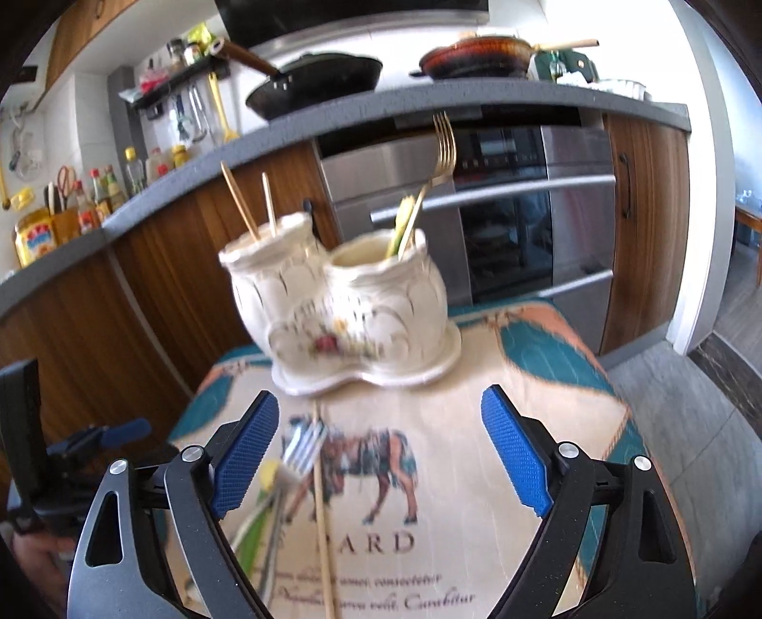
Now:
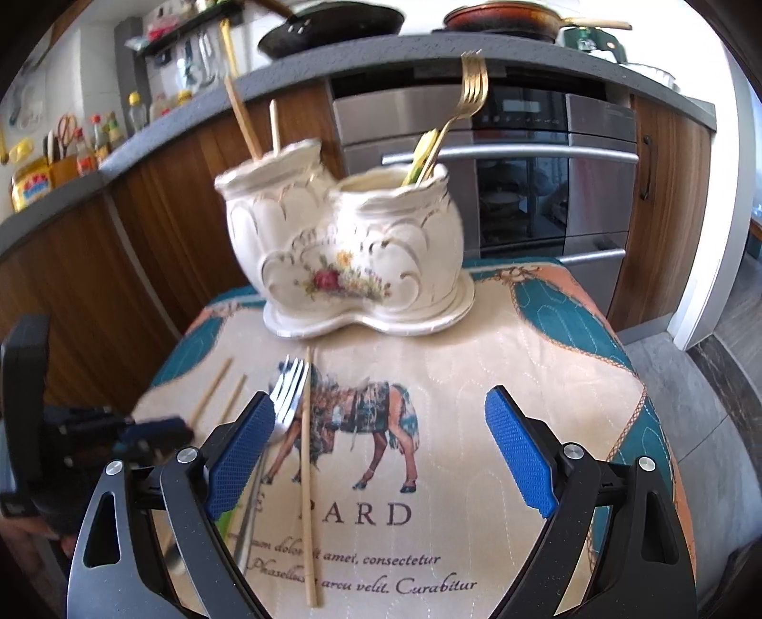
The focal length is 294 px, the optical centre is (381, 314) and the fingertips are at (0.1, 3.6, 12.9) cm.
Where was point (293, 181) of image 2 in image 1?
[290, 258]
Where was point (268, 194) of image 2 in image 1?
[269, 270]
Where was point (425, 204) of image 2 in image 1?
[408, 270]
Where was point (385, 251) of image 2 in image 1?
[375, 320]
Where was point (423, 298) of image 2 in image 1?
[413, 354]
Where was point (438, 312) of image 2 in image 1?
[429, 364]
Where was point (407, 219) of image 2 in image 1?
[393, 287]
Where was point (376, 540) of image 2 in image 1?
[385, 564]
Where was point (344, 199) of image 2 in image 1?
[336, 273]
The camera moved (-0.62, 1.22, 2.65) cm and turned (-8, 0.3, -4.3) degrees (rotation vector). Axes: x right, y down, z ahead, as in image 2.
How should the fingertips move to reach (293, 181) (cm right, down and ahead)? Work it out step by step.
In image 1: (290, 258)
Lens distortion: too large to triangulate
Estimated depth ≈ 17.0 cm
Right of the camera ≈ -5.7 cm
Down from the camera ≈ -8.6 cm
From the fingertips = (right, down, depth) − fingertips = (-5.7, -8.6, 17.0) − (0.1, 3.6, 12.9) = (-5.8, -12.2, 4.1) cm
Between the fingers? no
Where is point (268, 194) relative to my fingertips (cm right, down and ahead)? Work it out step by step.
In image 1: (269, 270)
Lens distortion: too large to triangulate
Estimated depth ≈ 16.6 cm
Right of the camera ≈ -7.2 cm
Down from the camera ≈ -7.7 cm
From the fingertips = (right, down, depth) − fingertips = (-7.2, -7.7, 16.6) − (0.1, 3.6, 12.9) = (-7.3, -11.3, 3.7) cm
Between the fingers? no
